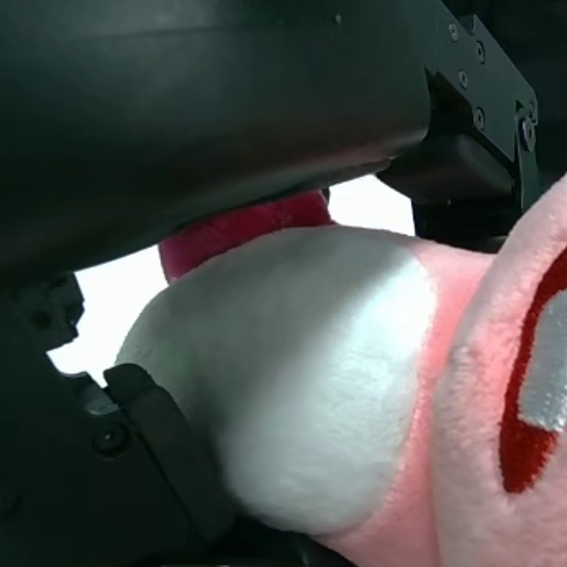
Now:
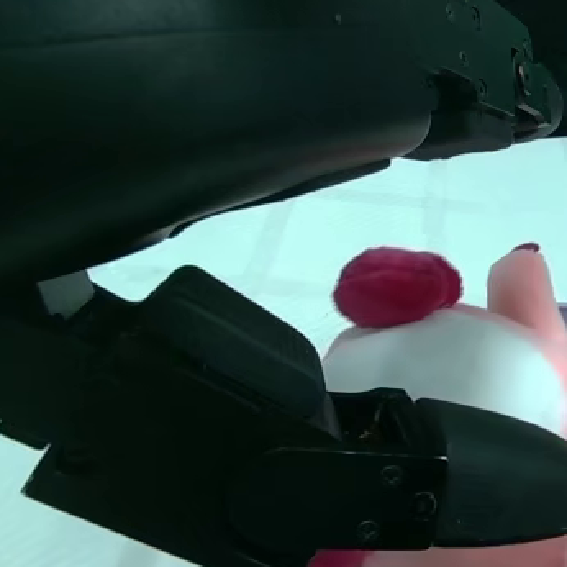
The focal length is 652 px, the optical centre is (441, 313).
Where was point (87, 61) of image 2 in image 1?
on the gripper
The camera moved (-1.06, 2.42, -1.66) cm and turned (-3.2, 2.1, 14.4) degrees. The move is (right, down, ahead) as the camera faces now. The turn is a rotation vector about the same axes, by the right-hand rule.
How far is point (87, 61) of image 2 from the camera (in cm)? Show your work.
In image 1: it moves with the camera, so can't triangulate
Depth by eye ~ 5.7 cm
